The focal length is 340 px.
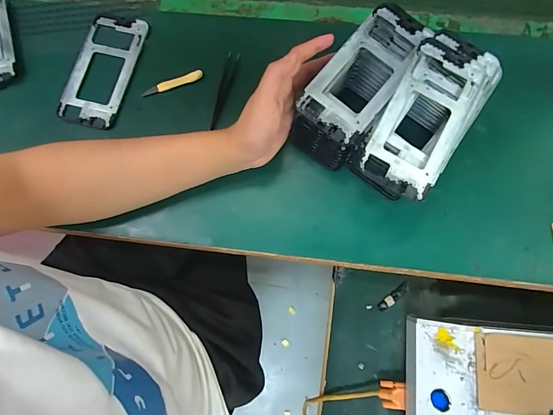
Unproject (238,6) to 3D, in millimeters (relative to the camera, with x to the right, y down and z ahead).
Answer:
(-52, -270, 457)

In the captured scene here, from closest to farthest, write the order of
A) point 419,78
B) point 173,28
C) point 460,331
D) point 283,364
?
1. point 419,78
2. point 460,331
3. point 173,28
4. point 283,364

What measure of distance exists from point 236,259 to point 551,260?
1.383ft

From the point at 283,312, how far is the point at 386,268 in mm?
773

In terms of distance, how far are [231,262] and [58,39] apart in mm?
404

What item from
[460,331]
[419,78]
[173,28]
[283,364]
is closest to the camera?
[419,78]

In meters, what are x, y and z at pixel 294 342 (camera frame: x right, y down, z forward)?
(0.057, 0.427, 1.073)

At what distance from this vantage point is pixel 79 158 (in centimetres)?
35.0

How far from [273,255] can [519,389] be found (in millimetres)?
300

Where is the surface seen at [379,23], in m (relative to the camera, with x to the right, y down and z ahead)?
(0.118, -0.211, 0.390)

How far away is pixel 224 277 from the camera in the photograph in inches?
22.33

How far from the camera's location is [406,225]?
38.6 centimetres

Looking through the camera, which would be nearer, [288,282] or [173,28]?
[173,28]

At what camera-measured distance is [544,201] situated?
390 millimetres

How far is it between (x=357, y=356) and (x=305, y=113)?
0.355m

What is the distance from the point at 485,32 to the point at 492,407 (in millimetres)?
443

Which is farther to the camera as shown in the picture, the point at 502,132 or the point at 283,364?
the point at 283,364

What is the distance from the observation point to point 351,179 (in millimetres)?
401

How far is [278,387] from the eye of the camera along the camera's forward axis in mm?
1056

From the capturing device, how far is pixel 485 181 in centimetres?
40.0

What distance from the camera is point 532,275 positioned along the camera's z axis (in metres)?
0.369

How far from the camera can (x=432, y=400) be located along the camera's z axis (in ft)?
1.293

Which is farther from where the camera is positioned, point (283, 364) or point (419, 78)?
point (283, 364)
